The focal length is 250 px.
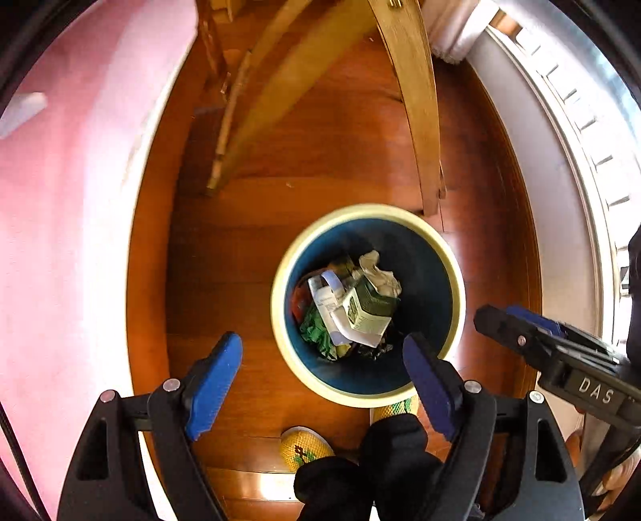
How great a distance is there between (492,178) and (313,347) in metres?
0.739

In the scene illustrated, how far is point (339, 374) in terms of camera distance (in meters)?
0.334

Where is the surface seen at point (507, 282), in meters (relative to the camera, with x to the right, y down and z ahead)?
(0.554, 0.033, 0.571)

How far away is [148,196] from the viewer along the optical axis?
10.43 inches

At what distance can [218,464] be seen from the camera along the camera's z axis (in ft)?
1.420

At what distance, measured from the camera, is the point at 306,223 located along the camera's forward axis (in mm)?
527

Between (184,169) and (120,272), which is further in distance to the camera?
(184,169)

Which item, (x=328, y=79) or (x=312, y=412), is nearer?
(x=312, y=412)

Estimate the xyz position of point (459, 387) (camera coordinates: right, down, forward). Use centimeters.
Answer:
(4.9, 4.0, 6.9)

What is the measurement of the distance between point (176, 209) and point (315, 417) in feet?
1.884

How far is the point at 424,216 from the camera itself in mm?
558

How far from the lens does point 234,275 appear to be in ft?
1.633

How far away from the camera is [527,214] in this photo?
0.533 m

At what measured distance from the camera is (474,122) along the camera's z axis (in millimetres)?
635

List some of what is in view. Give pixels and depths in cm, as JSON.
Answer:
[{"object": "green carton", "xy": [368, 310], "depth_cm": 36.1}, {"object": "bin", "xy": [457, 296], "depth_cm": 27.9}, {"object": "crumpled paper", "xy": [378, 273], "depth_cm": 39.5}, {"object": "white box", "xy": [327, 299], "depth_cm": 36.4}]

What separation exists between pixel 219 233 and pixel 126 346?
0.338 meters

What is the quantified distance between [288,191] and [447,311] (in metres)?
0.409

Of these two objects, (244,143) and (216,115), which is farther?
(216,115)
